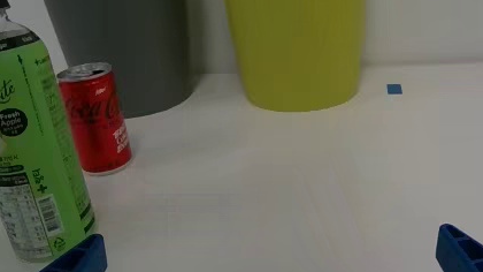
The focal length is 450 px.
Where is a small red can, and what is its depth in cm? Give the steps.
Pixel: (94, 120)
Endpoints: (82, 64), (108, 173)
Size in the image = √((108 - 82)² + (173 - 64)²) = 112 px
Real size ≈ 11.2 cm
Distance = focal length × real size / size in the image = 450 × 11.2 / 112 = 45.0 cm
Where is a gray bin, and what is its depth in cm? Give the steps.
Pixel: (116, 19)
Endpoints: (55, 32), (186, 19)
Size in the image = √((186 - 55)² + (32 - 19)²) = 132 px
Real size ≈ 16.7 cm
Distance = focal length × real size / size in the image = 450 × 16.7 / 132 = 56.9 cm
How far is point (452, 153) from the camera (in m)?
0.440
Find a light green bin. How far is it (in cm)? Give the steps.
Pixel: (299, 9)
Endpoints: (226, 16), (365, 7)
Size in the image = √((365 - 226)² + (16 - 7)²) = 139 px
Real size ≈ 17.1 cm
Distance = focal length × real size / size in the image = 450 × 17.1 / 139 = 55.4 cm
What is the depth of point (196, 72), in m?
0.753
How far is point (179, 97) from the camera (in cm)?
62.8
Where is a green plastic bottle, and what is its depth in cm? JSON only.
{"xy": [29, 159], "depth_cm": 30.8}
